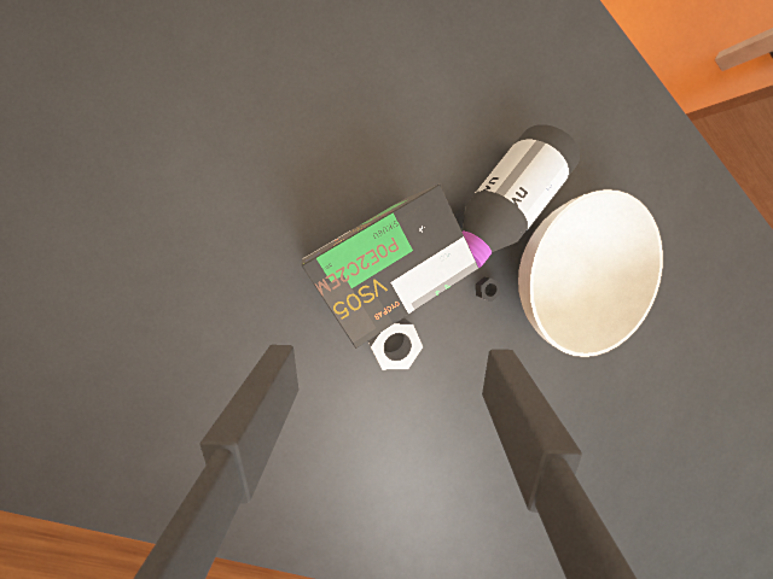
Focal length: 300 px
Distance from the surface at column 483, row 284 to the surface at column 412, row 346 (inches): 3
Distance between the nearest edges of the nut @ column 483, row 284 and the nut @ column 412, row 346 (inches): 3
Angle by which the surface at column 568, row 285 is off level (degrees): 0
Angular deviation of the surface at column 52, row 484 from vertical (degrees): 90
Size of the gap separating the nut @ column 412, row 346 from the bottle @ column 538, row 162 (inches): 3
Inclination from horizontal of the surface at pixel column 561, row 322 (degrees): 40
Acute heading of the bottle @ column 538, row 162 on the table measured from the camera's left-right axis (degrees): 50
